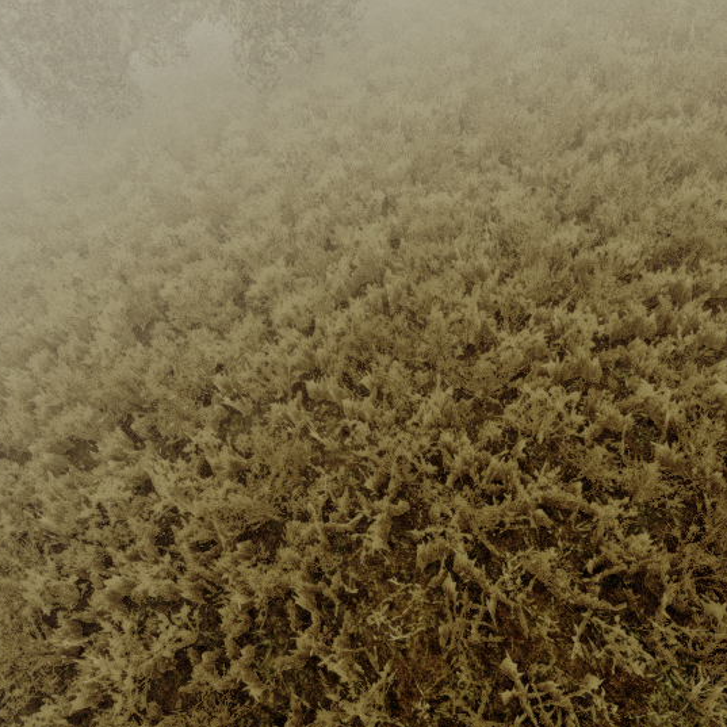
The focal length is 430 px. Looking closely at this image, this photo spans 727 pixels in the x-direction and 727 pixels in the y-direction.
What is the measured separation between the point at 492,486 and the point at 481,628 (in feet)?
3.44

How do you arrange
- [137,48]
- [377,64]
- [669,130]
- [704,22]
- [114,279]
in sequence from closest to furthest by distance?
[669,130]
[114,279]
[704,22]
[377,64]
[137,48]

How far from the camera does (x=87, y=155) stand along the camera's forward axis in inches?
400

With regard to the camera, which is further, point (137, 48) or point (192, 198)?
point (137, 48)

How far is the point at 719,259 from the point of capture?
4.44 meters

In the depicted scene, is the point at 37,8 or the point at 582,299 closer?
the point at 582,299

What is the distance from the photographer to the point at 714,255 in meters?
4.48

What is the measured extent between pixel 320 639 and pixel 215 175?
8169mm

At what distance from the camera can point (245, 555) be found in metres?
3.73

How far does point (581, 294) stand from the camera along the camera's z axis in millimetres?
4941

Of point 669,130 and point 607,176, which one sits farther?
point 669,130

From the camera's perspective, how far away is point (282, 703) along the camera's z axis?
3.13 m

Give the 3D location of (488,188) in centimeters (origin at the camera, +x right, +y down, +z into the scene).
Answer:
(161, -227, 581)

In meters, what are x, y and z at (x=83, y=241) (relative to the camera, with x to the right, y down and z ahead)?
(-5.39, -2.32, 8.19)

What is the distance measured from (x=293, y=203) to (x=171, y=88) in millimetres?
8038

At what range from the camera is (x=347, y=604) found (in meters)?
3.47

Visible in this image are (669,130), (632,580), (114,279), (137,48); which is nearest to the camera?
(632,580)

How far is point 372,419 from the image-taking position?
4504 millimetres

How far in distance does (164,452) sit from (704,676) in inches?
197

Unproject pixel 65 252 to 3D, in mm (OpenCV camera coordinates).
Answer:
(-5639, -2079, 8049)

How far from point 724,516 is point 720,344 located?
186 cm

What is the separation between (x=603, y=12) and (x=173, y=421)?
1101 centimetres

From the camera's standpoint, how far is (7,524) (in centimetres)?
406
